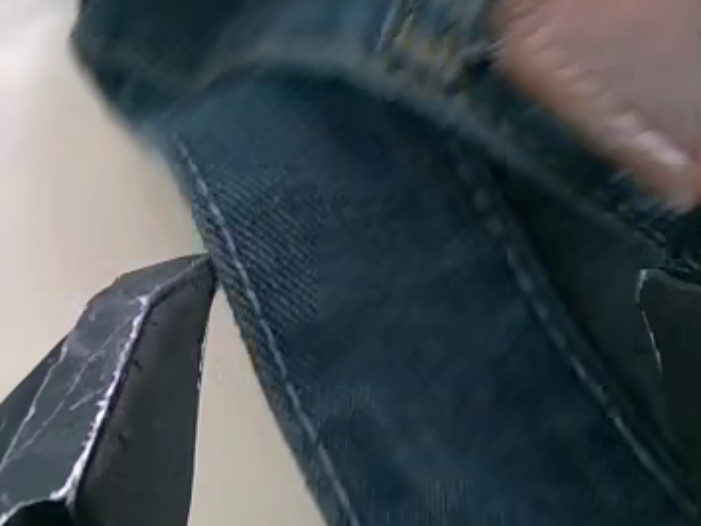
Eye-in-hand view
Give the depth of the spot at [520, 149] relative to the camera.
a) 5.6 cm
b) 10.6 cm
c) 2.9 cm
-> b
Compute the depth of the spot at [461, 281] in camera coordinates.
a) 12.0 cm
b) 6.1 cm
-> a
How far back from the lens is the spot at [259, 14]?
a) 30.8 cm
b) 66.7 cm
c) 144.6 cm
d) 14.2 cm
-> d
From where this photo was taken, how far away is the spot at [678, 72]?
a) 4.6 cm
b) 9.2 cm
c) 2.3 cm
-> b
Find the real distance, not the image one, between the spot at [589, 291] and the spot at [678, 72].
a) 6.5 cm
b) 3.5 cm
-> b
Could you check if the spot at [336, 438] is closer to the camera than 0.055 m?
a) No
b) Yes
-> a
